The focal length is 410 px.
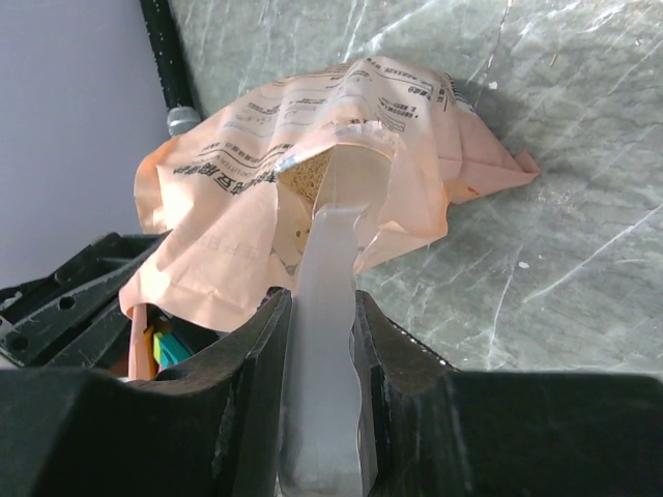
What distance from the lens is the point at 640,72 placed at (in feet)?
0.803

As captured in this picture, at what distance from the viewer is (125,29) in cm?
60.2

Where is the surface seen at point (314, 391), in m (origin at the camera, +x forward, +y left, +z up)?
(0.123, 0.007, -0.044)

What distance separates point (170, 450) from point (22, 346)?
0.258 metres

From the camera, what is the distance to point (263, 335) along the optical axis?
0.096 metres

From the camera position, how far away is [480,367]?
1.259 ft

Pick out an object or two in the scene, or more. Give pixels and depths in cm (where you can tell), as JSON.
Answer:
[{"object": "little clean litter", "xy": [300, 178]}, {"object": "translucent white scoop", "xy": [332, 238], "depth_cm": 16.2}, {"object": "bag", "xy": [238, 207], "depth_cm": 22.4}]

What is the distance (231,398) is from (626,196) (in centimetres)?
29.5

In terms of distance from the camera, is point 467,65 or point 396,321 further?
point 396,321

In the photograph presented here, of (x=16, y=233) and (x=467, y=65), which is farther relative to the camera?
(x=16, y=233)

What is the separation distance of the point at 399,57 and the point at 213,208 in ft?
0.739

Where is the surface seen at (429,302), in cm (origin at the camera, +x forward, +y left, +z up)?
(40.6, -9.0, -5.6)

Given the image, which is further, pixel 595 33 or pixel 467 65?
pixel 467 65

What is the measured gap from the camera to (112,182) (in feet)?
2.275

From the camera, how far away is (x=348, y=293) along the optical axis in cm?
14.2

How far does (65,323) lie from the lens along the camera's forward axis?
24.8 cm

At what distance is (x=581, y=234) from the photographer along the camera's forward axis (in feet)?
0.956

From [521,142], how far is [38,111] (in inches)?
25.09
